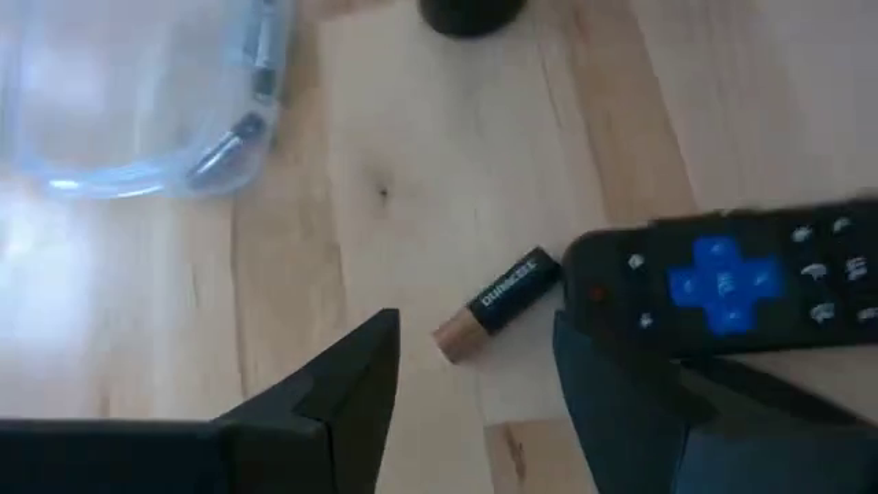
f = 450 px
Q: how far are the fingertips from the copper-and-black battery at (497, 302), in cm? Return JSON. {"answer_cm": 2.8}
